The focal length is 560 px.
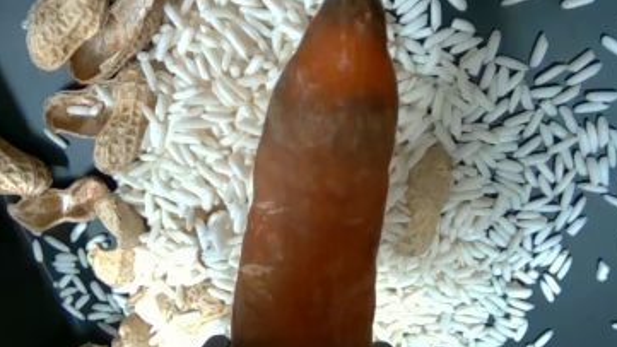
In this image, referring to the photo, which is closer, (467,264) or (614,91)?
(614,91)

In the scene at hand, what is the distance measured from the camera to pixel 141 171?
12.3 centimetres

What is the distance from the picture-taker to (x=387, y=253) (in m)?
0.128

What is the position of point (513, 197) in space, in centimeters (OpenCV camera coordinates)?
(4.5, 0.5, 12.1)

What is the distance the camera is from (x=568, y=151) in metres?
0.116

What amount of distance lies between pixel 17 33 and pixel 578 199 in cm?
12.6

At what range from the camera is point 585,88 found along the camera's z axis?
0.110m

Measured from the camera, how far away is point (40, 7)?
0.367ft

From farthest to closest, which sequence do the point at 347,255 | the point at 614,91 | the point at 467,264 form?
the point at 467,264 > the point at 614,91 > the point at 347,255

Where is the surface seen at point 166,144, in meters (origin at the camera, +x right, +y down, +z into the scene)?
(-0.031, -0.006, 0.120)

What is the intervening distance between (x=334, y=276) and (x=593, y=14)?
7.5cm

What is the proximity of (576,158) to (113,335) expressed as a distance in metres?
0.127

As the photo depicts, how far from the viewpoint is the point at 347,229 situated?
0.065 metres

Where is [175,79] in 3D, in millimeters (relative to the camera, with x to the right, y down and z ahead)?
(-28, -19, 114)

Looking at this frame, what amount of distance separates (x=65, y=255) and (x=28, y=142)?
0.108ft

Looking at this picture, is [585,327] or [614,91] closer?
[614,91]

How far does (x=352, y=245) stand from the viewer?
6.5cm

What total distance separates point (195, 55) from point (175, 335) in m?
0.074

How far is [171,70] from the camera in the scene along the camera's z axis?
113 millimetres

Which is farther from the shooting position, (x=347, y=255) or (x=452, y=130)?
(x=452, y=130)

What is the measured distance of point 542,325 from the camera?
137 mm

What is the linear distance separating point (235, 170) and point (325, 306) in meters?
0.060

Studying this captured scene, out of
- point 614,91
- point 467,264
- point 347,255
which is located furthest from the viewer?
point 467,264
